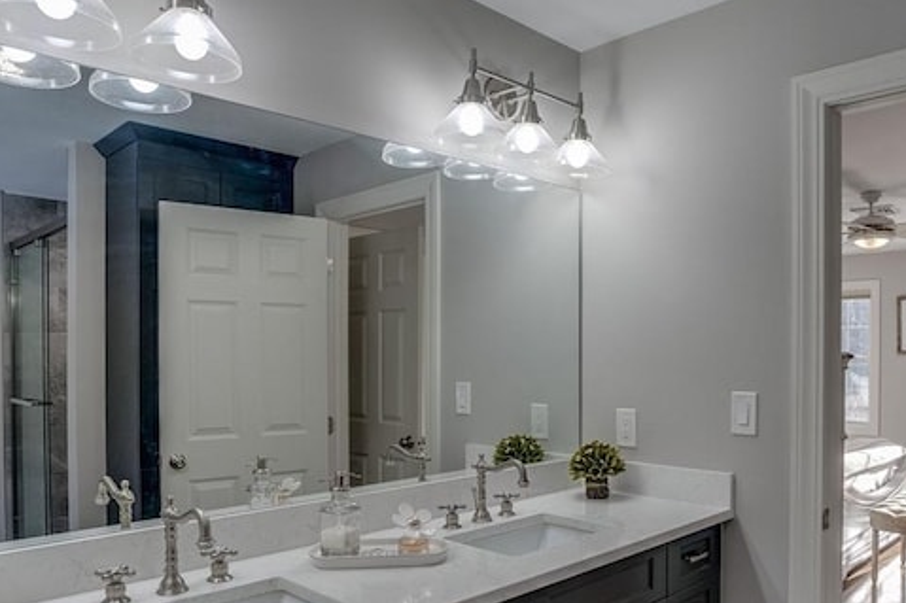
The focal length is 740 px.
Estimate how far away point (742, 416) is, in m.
2.22
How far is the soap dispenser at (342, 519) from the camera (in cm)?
171.3
